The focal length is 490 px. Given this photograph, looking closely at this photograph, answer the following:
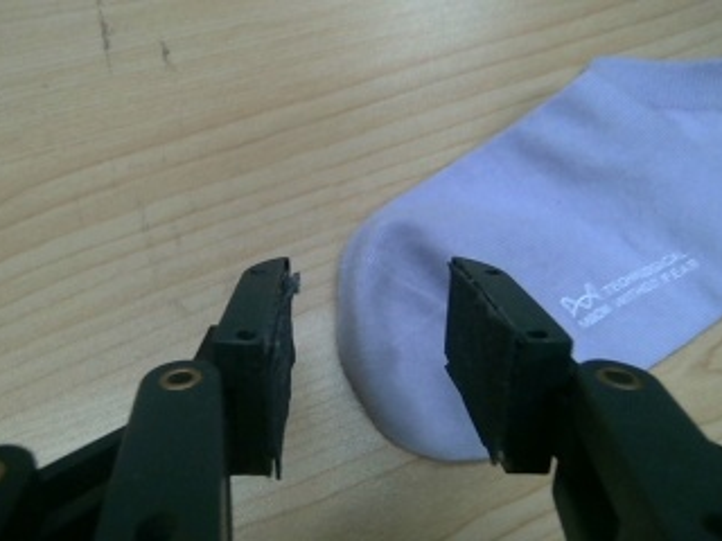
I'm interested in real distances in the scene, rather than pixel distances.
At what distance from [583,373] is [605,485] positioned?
17mm

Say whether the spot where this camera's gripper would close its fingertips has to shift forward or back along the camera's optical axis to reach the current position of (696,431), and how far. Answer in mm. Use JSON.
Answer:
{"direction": "back", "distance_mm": 53}

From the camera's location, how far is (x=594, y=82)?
0.167m

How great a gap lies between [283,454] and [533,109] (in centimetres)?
13.8

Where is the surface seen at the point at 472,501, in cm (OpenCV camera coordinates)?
(2.8, 5.8, 12.4)

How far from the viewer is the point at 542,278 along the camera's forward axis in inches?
5.87

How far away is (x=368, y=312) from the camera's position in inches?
5.24

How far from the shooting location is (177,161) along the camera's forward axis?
0.521 ft

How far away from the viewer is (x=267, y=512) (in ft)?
0.390

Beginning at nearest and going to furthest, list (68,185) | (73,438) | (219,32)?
(73,438), (68,185), (219,32)

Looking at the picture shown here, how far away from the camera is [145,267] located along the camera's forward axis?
5.62 inches

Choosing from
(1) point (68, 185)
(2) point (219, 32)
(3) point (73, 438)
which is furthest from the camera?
(2) point (219, 32)

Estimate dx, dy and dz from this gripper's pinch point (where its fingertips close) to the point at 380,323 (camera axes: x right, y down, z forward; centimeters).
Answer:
(0.5, 0.6, 1.4)

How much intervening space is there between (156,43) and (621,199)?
172mm

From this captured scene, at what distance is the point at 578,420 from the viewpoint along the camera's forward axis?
0.069 m

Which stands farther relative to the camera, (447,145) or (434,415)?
(447,145)

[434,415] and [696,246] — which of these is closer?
[434,415]

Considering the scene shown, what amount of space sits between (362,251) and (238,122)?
0.068 meters

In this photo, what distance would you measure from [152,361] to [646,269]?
146 mm

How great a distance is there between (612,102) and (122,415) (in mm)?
176

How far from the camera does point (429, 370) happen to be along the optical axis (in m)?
0.121

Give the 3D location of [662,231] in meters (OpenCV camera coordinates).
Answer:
(0.091, -0.012, 0.157)

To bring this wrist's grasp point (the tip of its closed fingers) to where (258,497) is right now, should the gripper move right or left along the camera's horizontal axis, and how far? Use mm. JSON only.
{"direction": "left", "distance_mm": 26}

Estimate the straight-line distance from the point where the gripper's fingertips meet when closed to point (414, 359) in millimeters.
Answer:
21

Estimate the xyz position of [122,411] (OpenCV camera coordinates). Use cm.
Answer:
(-6.4, 3.8, 12.6)

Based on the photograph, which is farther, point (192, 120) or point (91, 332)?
point (192, 120)

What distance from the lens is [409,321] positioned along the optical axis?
12.7cm
